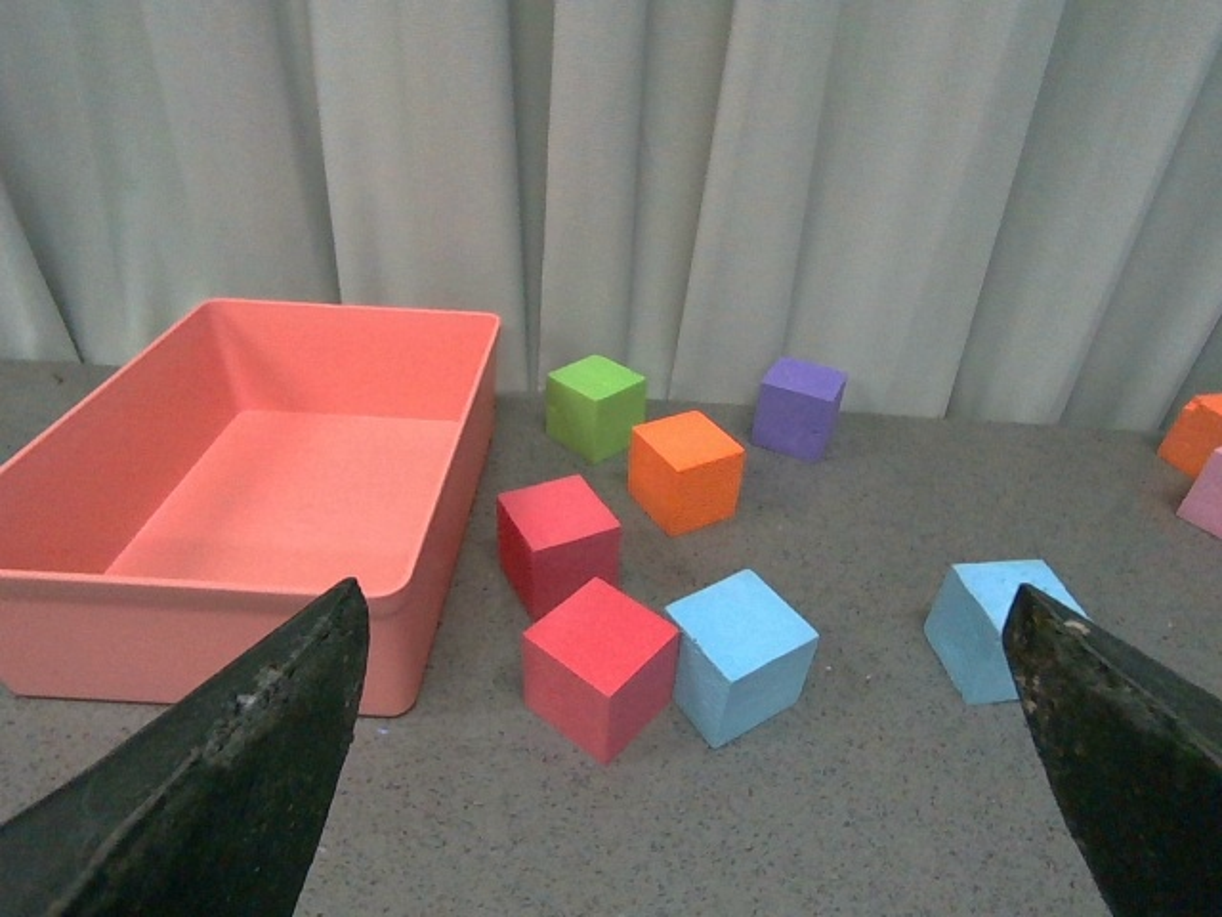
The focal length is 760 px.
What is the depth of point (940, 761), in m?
0.414
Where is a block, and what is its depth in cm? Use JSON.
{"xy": [600, 658], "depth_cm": 38.5}
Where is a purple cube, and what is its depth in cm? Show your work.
Location: (799, 392)
Endpoints: (784, 454), (809, 364)
Size in pixels = √((809 − 784)² + (454 − 364)²) = 93 px
Actual size ≈ 8.1 cm
Depth = focal length × actual size / size in pixels = 760 × 8.1 / 93 = 66.2 cm
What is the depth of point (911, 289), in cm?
66.0
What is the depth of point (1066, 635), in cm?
8.7
